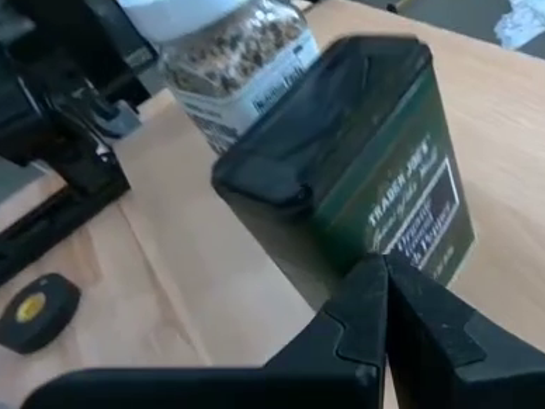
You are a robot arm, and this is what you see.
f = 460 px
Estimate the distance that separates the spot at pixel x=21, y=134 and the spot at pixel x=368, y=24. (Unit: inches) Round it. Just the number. 14
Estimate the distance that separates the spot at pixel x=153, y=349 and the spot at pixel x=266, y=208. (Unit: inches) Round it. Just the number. 13
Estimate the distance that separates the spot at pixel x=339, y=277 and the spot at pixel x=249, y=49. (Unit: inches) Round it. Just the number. 3
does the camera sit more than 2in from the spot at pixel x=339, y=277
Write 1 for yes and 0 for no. 1
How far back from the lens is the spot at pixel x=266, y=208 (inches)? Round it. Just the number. 4
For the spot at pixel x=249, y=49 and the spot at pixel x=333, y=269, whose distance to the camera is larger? spot at pixel x=249, y=49
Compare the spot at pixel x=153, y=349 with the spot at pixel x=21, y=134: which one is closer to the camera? spot at pixel x=153, y=349
